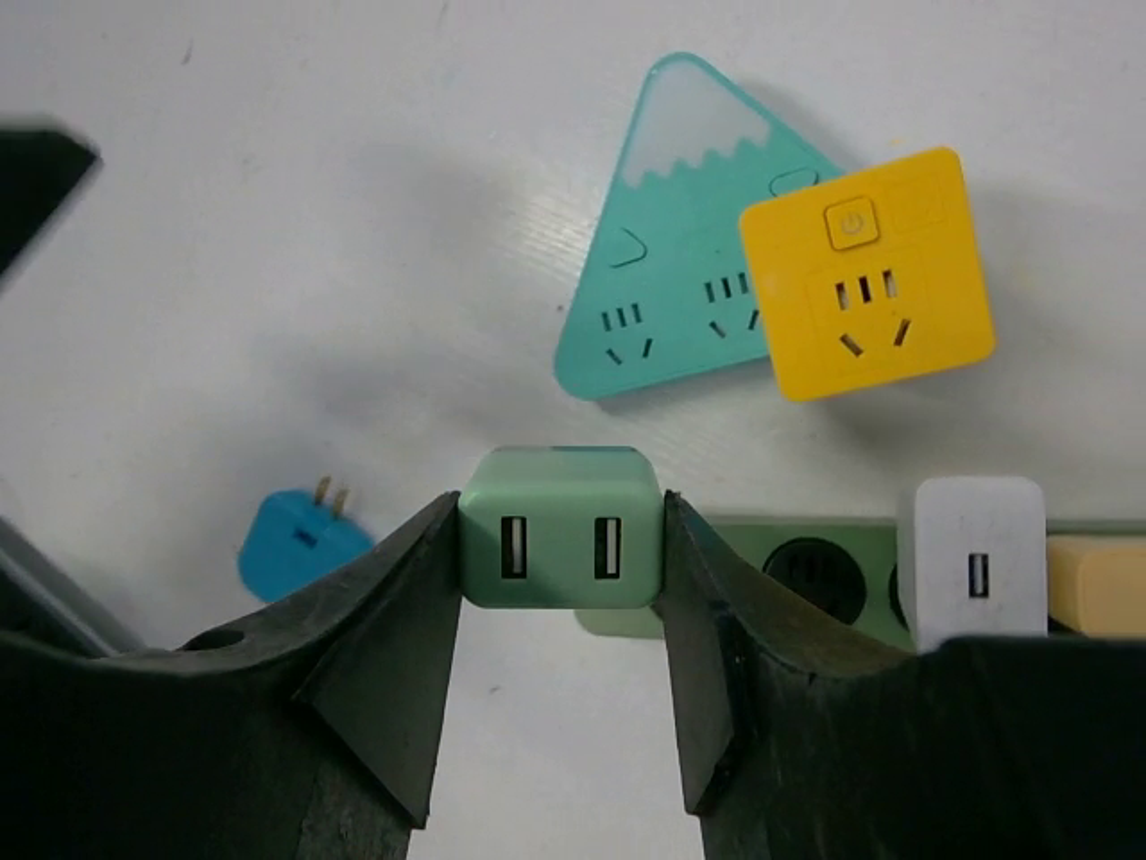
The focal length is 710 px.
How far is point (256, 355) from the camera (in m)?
0.378
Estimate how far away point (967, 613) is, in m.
0.187
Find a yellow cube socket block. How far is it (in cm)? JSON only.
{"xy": [865, 269], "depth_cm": 19.4}
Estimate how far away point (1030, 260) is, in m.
0.260
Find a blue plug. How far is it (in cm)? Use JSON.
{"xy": [299, 538], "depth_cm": 34.9}
